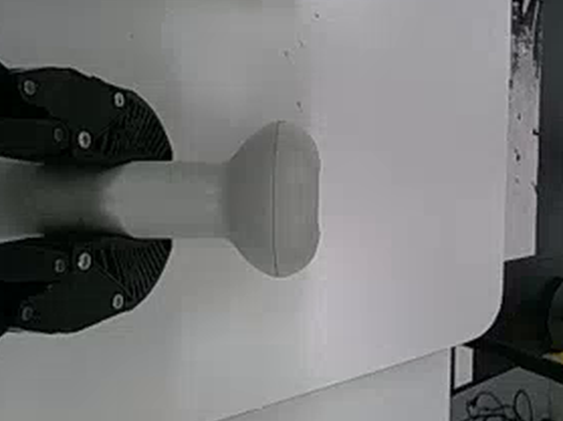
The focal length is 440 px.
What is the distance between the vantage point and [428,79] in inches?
12.43

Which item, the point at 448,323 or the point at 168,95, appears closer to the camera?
the point at 168,95

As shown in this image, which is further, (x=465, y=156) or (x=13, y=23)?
(x=465, y=156)

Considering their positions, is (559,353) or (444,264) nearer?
(444,264)

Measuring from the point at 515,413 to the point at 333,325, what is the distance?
188.6cm

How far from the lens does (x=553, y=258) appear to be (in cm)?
184.1

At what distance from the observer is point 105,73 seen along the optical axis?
21.0 cm

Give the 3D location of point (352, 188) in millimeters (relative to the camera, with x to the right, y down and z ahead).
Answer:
(47, -15, 288)

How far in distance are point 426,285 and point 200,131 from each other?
0.207 metres

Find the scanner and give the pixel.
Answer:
[273, 200]

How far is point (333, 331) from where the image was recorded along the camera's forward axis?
28.9 centimetres

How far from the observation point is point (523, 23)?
1.613 metres

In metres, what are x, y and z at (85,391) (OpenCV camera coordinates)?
(-0.094, 0.087, 0.218)

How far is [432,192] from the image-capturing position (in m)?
0.327

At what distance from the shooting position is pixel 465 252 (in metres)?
0.351

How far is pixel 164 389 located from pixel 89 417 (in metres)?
0.036

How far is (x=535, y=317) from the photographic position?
179.7 centimetres

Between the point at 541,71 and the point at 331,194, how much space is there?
1835 millimetres
